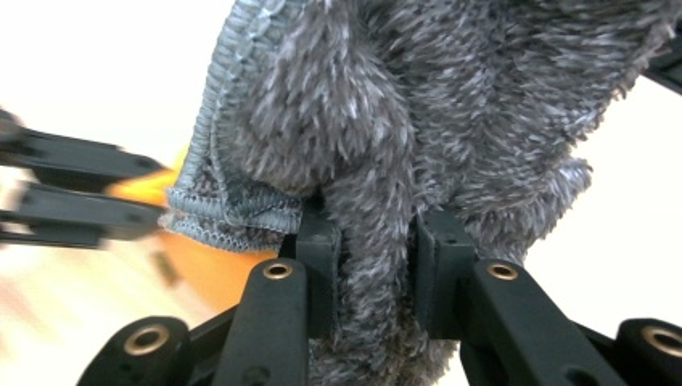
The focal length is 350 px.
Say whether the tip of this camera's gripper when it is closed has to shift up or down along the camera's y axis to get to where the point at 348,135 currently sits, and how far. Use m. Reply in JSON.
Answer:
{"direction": "up", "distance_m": 0.018}

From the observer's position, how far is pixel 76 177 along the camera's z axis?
106mm

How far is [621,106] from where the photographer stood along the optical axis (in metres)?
0.317

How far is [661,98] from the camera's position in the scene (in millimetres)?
327

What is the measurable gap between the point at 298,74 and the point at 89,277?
215 millimetres

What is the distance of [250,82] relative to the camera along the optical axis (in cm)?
6.3

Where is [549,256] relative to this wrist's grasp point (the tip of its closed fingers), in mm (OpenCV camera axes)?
(138, 38, 132)

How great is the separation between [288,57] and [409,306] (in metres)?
0.065

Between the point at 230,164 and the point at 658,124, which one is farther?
the point at 658,124

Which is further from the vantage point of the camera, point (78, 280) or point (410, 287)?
point (78, 280)

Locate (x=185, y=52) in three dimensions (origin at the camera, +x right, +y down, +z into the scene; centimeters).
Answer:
(-12.8, -11.7, 28.8)

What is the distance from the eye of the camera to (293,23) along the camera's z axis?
0.060 meters

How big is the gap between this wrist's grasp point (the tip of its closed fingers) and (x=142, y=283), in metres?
0.166

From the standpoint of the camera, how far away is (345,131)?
2.66 inches

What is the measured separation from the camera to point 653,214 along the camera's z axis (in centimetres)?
26.9

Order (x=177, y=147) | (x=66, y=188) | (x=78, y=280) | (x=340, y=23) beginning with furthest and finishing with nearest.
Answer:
(x=177, y=147), (x=78, y=280), (x=66, y=188), (x=340, y=23)

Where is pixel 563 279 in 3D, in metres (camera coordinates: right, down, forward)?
(0.153, 0.059, 0.238)

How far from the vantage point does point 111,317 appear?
0.650ft

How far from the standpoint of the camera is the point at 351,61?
66 mm

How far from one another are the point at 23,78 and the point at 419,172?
1.063 ft

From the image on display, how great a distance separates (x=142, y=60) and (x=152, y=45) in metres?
0.017

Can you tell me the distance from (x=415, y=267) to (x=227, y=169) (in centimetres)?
5.0

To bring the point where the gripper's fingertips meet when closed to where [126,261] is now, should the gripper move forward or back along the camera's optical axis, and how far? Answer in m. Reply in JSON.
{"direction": "forward", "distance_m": 0.100}

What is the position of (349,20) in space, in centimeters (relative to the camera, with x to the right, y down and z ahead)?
(0.2, -3.2, 6.5)

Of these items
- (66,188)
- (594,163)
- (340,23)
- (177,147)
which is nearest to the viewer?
(340,23)

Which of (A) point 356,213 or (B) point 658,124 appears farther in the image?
(B) point 658,124
